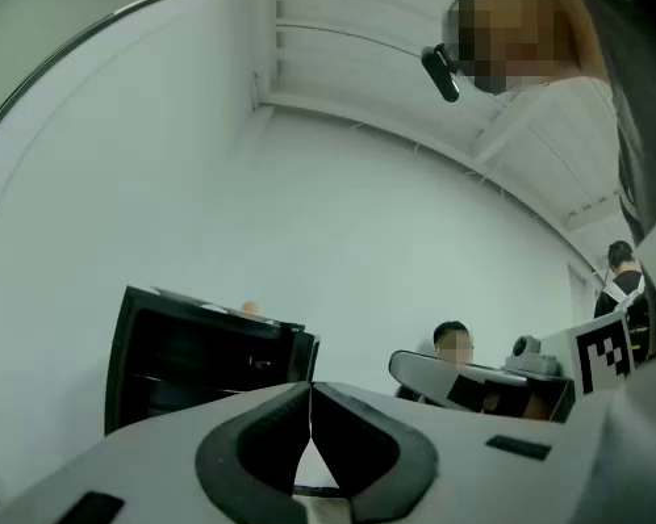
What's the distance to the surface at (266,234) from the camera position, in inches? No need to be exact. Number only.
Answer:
46
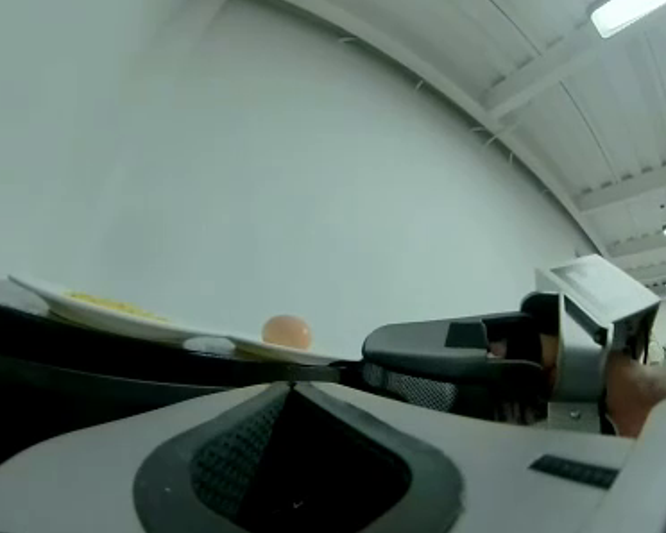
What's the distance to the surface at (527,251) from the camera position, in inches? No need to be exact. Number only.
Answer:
72
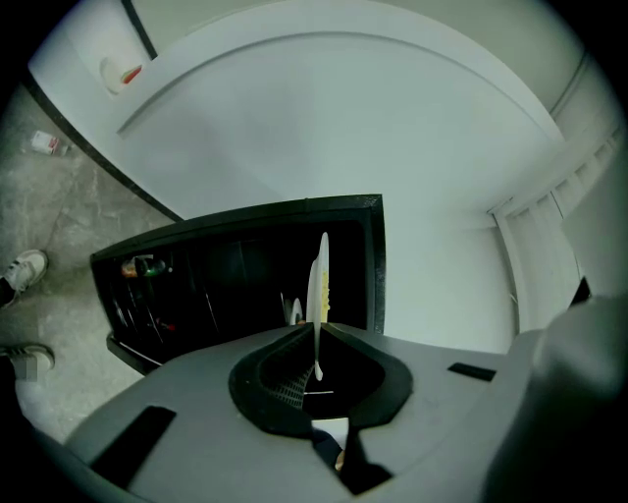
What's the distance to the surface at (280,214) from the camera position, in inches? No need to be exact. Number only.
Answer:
8
